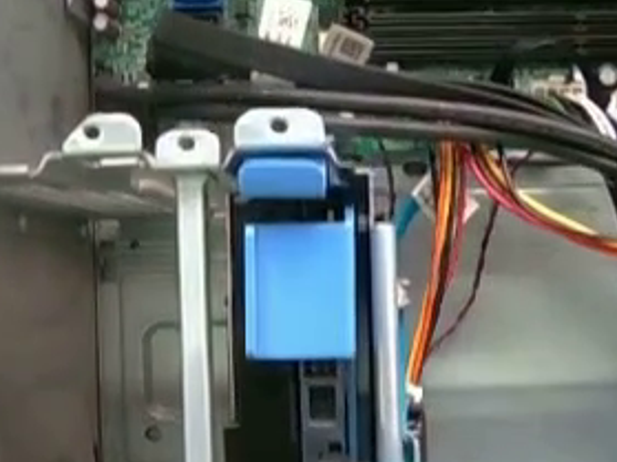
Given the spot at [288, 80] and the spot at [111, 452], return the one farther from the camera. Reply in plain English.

Of the spot at [288, 80] and the spot at [111, 452], the more distant from the viewpoint is the spot at [111, 452].

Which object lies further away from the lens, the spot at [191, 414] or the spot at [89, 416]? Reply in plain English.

Of the pair the spot at [191, 414] and the spot at [89, 416], the one farther out is the spot at [89, 416].

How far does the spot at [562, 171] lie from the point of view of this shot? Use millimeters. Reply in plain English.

From the lens, the spot at [562, 171] is about 320 millimeters away.

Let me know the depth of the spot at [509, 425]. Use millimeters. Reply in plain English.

The camera sees the spot at [509, 425] at a depth of 318 millimeters.

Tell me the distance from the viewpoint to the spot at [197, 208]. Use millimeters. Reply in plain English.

From the viewpoint of this photo, the spot at [197, 208] is 176 millimeters away.

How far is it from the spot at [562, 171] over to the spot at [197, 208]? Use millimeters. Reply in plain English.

A string stretched from the spot at [562, 171] to the spot at [197, 208] would measure 186 millimeters.

